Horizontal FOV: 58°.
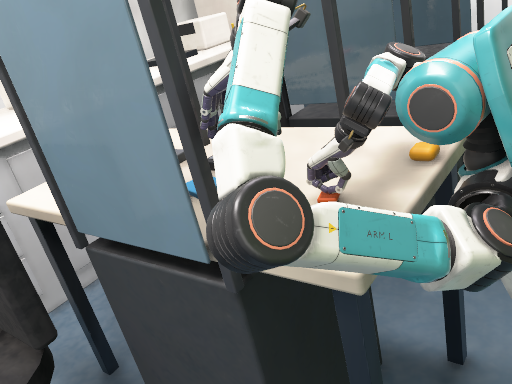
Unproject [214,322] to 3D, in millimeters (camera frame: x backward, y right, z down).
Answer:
(-1029, -93, 294)

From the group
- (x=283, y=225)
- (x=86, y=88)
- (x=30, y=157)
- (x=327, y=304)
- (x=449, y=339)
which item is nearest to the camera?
(x=283, y=225)

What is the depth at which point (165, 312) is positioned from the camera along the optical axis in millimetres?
1150

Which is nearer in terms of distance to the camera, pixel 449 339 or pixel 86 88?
pixel 86 88

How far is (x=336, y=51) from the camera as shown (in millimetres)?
1141

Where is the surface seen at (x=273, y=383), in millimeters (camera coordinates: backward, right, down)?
(-1052, 40, 440)

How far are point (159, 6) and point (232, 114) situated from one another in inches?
11.82

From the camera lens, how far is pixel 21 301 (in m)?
1.134

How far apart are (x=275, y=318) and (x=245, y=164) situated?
63.6 centimetres

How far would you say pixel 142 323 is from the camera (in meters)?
1.264

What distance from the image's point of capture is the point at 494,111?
2.051 feet

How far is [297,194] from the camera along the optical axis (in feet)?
1.615

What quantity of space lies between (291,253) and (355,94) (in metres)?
0.459

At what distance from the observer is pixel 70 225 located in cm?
121.8

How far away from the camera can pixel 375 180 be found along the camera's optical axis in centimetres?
103.9

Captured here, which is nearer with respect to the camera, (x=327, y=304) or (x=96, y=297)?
(x=327, y=304)

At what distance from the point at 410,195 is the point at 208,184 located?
0.421m

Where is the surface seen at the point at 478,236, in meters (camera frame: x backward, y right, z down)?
(-0.601, 0.292, 0.058)

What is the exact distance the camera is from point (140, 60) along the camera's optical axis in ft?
2.471

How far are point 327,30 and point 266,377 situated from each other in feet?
2.743

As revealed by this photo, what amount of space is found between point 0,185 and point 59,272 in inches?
29.14

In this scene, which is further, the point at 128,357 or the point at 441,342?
the point at 128,357

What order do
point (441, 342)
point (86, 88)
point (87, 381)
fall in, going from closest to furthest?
point (86, 88) → point (441, 342) → point (87, 381)
